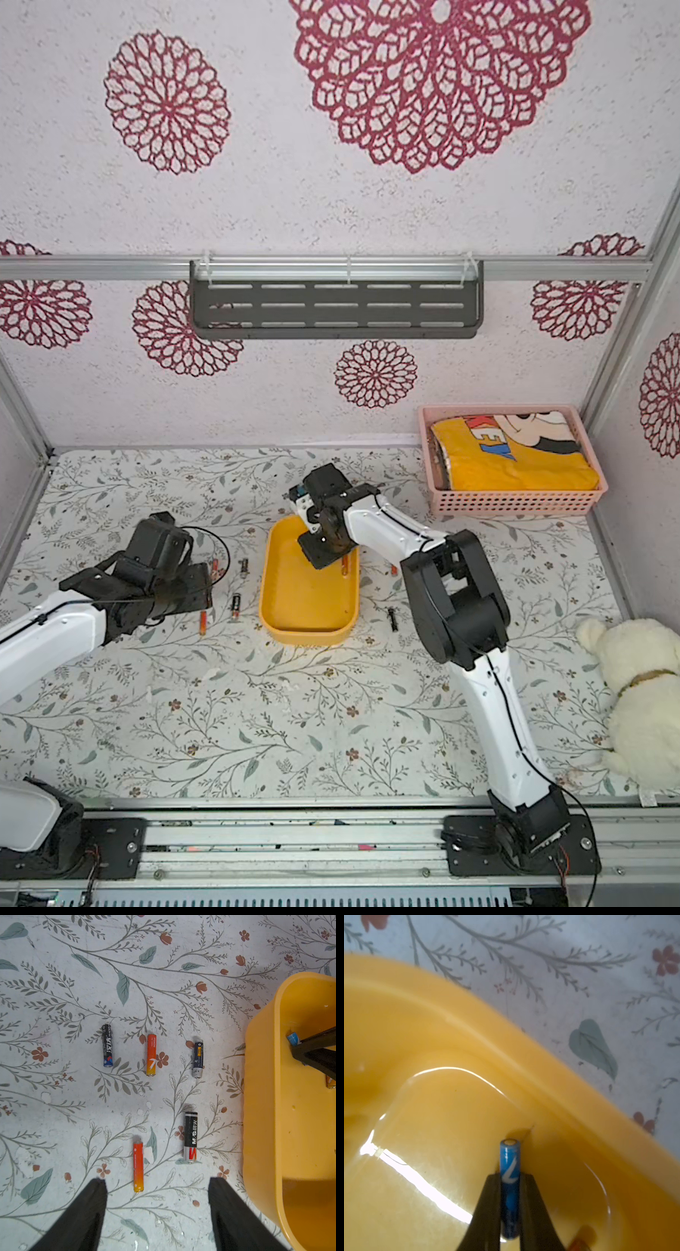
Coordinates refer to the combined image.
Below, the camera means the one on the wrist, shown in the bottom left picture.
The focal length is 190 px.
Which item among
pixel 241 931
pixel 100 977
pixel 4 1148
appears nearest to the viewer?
pixel 4 1148

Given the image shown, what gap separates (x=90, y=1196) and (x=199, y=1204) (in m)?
0.17

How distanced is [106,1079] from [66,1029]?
67mm

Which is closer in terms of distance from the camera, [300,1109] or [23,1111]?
[23,1111]

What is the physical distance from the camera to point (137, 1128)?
0.20 m

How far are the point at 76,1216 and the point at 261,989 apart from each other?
0.985 feet

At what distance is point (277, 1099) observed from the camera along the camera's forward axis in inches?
6.28

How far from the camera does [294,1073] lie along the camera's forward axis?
243 mm

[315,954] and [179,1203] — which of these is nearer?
[179,1203]

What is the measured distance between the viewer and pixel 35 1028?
0.629 ft

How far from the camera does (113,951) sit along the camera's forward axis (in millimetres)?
223

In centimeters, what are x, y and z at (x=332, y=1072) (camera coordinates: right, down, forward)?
(17.0, -1.0, 20.0)

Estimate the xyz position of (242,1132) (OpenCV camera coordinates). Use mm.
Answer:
(87, 54, 223)

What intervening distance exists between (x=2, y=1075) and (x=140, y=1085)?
134 millimetres

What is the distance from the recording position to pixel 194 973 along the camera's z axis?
0.24 m

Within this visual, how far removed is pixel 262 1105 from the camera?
0.18m

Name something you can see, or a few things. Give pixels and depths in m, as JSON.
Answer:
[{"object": "yellow box", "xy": [245, 1118], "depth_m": 0.216}]

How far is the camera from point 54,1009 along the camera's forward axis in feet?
0.65
